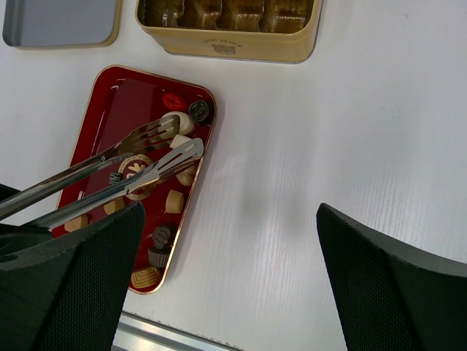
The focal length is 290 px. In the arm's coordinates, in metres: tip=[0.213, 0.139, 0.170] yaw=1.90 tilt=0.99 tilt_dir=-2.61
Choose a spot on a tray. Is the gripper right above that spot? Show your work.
Tray: pixel (125, 100)
Going straight down, the gripper lands at: (275, 204)
Offset right in the image: about -0.185 m
Offset up in the image: about 0.127 m
Image right, in the arm's axes = (cos(yaw), sin(yaw)) = (cos(1.90), sin(1.90)) = (-0.323, 0.946)
Image up, in the arm's axes = (-sin(yaw), cos(yaw)) = (-0.946, -0.323)
Move = offset right * image right + offset up * image up = -0.185 * (-0.323, 0.946) + 0.127 * (-0.946, -0.323) = (-0.060, -0.216) m
Goal = tip + move = (0.213, 0.139) + (-0.060, -0.216) = (0.153, -0.077) m
Distance to move = sqrt((-0.060)^2 + (-0.216)^2) = 0.224 m
Lined up (within 0.02 m)? 0.224 >= 0.02, so no
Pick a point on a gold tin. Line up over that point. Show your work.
Gold tin: pixel (278, 40)
Going straight down, the gripper lands at: (275, 204)
Offset right in the image: about 0.012 m
Offset up in the image: about 0.148 m
Image right, in the arm's axes = (cos(yaw), sin(yaw)) = (cos(1.90), sin(1.90)) = (-0.323, 0.946)
Image up, in the arm's axes = (-sin(yaw), cos(yaw)) = (-0.946, -0.323)
Move = offset right * image right + offset up * image up = 0.012 * (-0.323, 0.946) + 0.148 * (-0.946, -0.323) = (-0.144, -0.036) m
Goal = tip + move = (0.213, 0.139) + (-0.144, -0.036) = (0.069, 0.103) m
Distance to move = sqrt((-0.144)^2 + (-0.036)^2) = 0.148 m
Lined up before the move (within 0.02 m)? 0.148 >= 0.02, so no
